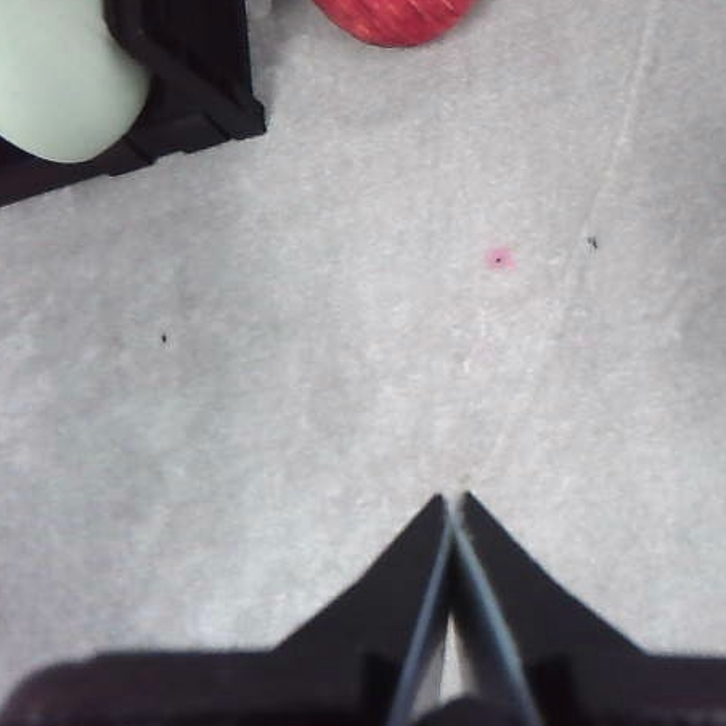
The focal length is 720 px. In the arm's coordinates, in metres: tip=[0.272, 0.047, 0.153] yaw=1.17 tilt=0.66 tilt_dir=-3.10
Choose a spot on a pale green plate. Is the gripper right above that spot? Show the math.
Pale green plate: pixel (26, 71)
Going straight down, the gripper lands at: (573, 523)
Error right in the image ≈ -0.154 m
Error up in the image ≈ 0.138 m
Image right, in the arm's axes = (cos(yaw), sin(yaw)) = (cos(1.17), sin(1.17)) = (0.390, 0.921)
Image up, in the arm's axes = (-sin(yaw), cos(yaw)) = (-0.921, 0.390)
Move = error right * image right + error up * image up = -0.154 * (0.390, 0.921) + 0.138 * (-0.921, 0.390) = (-0.187, -0.088) m
New position = tip + move = (0.272, 0.047) + (-0.187, -0.088) = (0.085, -0.041) m
Distance to move = sqrt((-0.187)^2 + (-0.088)^2) = 0.207 m
Lined up (within 0.02 m)? 0.207 >= 0.02, so no
